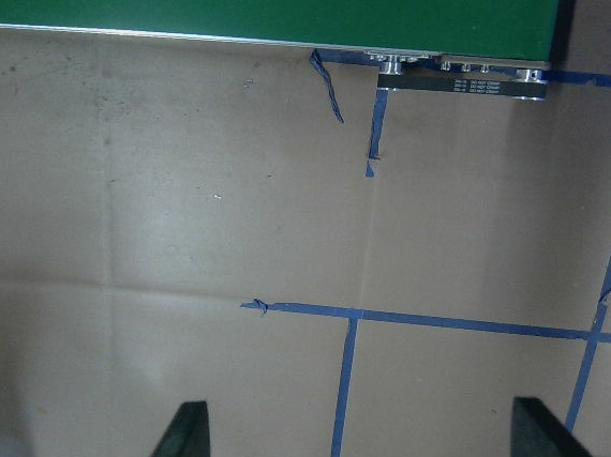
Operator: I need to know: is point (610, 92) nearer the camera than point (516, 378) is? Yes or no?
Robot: Yes.
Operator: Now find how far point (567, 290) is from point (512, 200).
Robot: Approximately 10.8 cm.
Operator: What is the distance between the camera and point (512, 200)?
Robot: The depth is 45.5 cm.
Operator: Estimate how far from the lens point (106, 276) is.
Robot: Estimated at 50.3 cm.
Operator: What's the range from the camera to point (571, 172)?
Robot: Roughly 44.5 cm from the viewpoint.
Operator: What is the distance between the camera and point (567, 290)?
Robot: 47.5 cm.
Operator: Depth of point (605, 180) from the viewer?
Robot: Looks like 44.4 cm.
